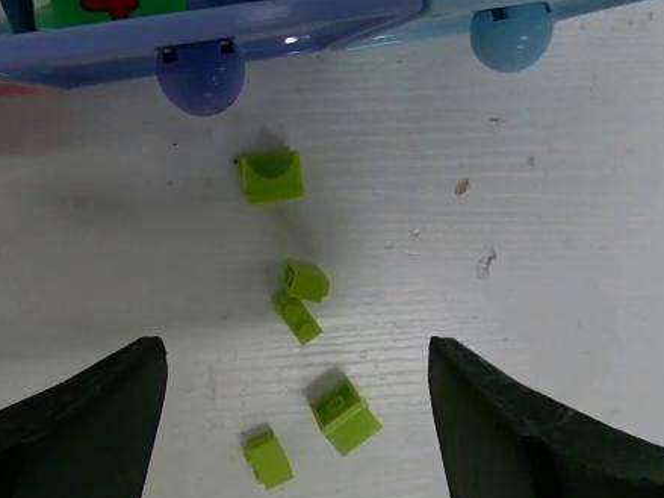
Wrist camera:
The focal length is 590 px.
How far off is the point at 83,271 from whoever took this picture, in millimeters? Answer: 168 millimeters
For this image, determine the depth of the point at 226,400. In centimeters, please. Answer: 18.7 centimeters
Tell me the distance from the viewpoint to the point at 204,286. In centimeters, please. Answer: 17.7 centimeters
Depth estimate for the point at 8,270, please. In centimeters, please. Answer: 16.4 centimeters
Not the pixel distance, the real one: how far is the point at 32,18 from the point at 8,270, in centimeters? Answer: 7.2 centimeters
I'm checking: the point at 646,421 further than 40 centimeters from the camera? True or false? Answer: False
